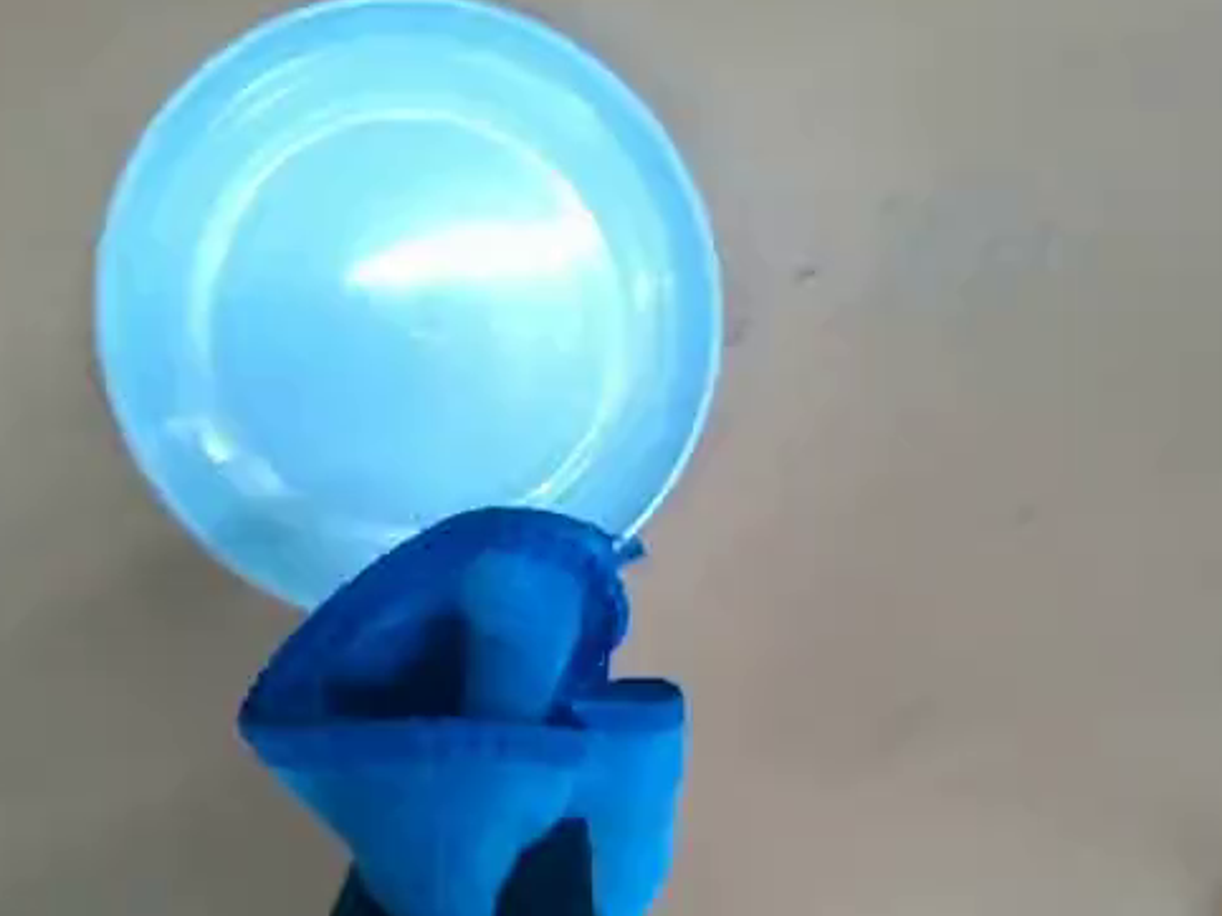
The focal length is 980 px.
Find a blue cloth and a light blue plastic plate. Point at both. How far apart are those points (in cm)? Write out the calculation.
Blue cloth: pixel (494, 755), depth ≈ 12.9 cm
Light blue plastic plate: pixel (411, 294), depth ≈ 32.7 cm
Difference in the image plane ≈ 12.1 cm
Depth difference = 32.7 - 12.9 = 19.8 cm
Distance = √(difference in the image plane² + depth difference²) = √(12.1² + 19.8²) = 23.2 cm
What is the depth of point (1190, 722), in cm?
43.3
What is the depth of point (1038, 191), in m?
0.36
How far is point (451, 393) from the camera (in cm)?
33.7
